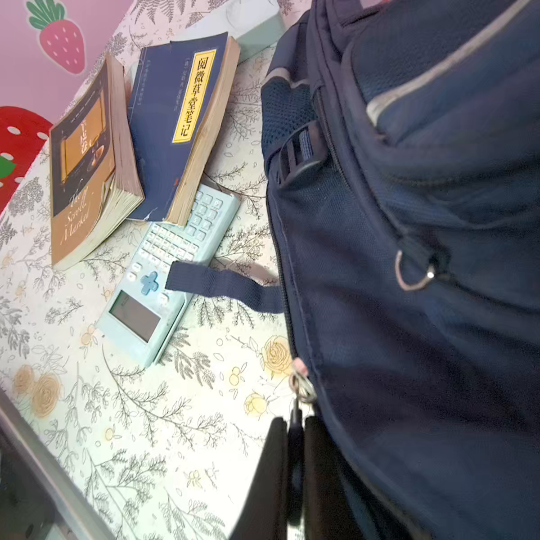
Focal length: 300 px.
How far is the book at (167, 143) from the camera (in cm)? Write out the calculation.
Actual span ≈ 19.1 cm
Endpoints: (148, 220), (193, 39)
Span in pixels = √((193 − 148)² + (220 − 39)²) = 187 px
Distance from the camera = focal length × actual span / span in pixels = 300 × 19.1 / 187 = 30.6 cm
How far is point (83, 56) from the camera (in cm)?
49.9
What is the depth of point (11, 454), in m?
0.29
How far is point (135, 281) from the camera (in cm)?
29.1
